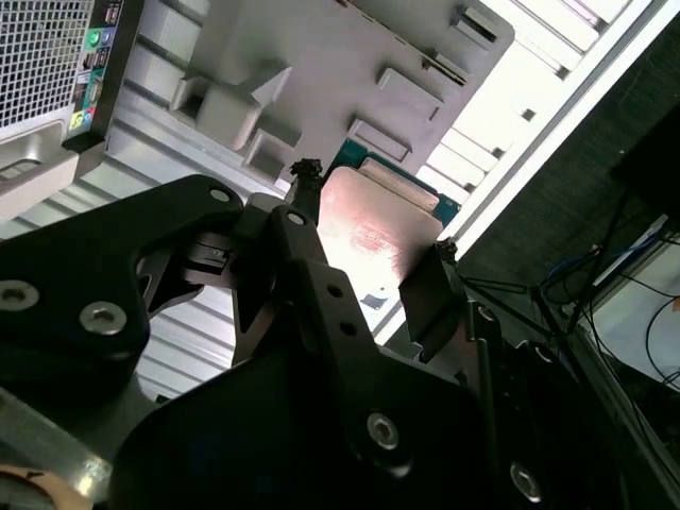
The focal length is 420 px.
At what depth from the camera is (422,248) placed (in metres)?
0.146

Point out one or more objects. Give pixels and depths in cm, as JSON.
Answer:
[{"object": "plate", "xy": [319, 63], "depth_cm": 34.5}, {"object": "cpu", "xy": [372, 228], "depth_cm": 14.3}]

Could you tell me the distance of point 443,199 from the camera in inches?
5.96

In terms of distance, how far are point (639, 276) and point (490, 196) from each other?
1.126 meters

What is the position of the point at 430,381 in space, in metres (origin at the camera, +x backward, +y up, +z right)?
(-0.085, -0.026, 0.019)

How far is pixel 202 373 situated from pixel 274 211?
0.496 m

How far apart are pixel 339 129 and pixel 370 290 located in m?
0.250

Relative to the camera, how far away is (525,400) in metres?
0.086

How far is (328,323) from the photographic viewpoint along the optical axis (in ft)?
0.251

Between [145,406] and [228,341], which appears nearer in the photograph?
[145,406]

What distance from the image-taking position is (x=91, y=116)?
36.5cm

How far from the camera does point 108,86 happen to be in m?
0.353

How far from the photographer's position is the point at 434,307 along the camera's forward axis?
13.2 centimetres

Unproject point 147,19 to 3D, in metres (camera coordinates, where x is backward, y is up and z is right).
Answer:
(-0.343, 0.192, -0.157)

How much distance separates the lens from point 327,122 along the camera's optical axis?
369 mm

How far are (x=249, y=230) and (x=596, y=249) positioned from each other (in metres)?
1.335

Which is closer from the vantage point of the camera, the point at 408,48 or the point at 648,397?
the point at 408,48

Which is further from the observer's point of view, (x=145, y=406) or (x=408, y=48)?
(x=408, y=48)
